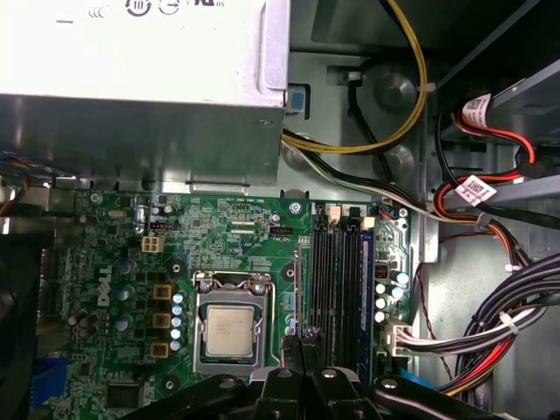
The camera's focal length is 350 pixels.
**Would a 40 millimetres slot accommodate the silver square processor at pixel (228, 323) widthwise?**
Yes

**Which has the lower depth value, the green motherboard or the power supply box? Use a full sentence.**
Between the power supply box and the green motherboard, the nearer to the camera turns out to be the power supply box.

**what's the real distance the green motherboard at pixel (185, 288) to the silver square processor at pixel (228, 323)
Use millimetres. Use a full sentence.**
The silver square processor at pixel (228, 323) lies at a distance from the green motherboard at pixel (185, 288) of about 36 millimetres.

